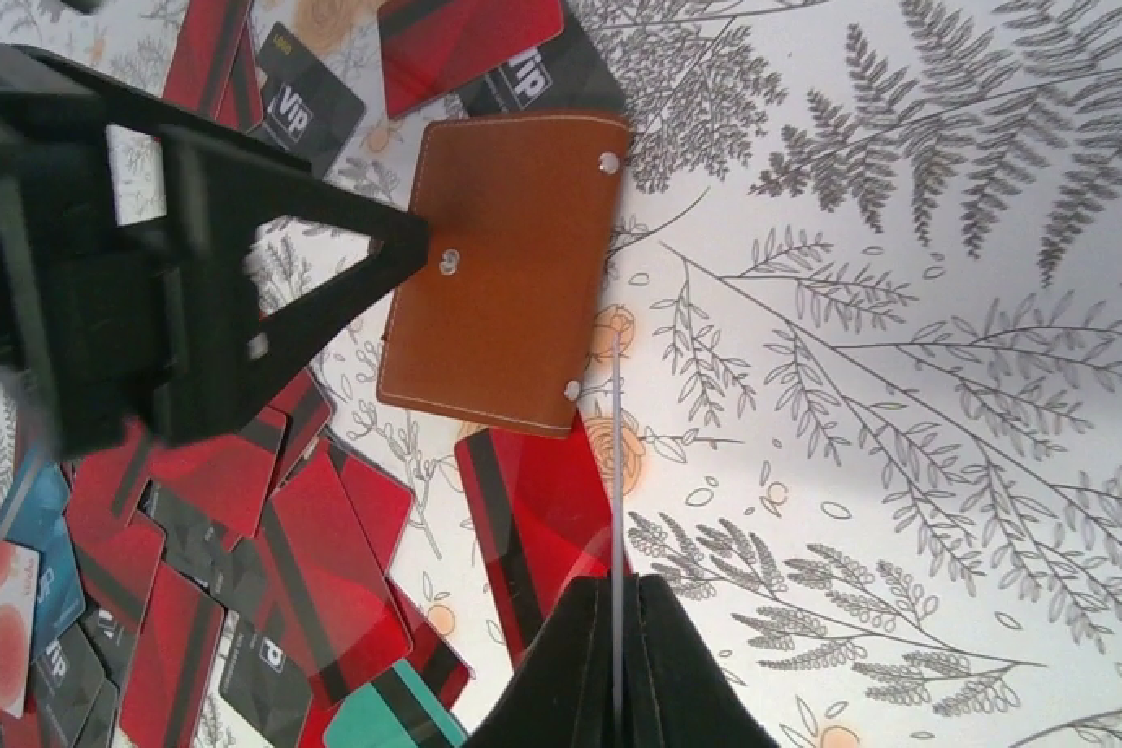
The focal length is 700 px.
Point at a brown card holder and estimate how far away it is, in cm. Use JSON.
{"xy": [516, 182], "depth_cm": 23.3}
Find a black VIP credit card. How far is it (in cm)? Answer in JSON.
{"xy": [65, 675], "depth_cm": 35.1}
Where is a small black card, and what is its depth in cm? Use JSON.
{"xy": [262, 687], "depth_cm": 28.6}
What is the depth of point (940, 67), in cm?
18.8
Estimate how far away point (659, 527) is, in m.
0.213
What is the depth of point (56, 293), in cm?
12.6
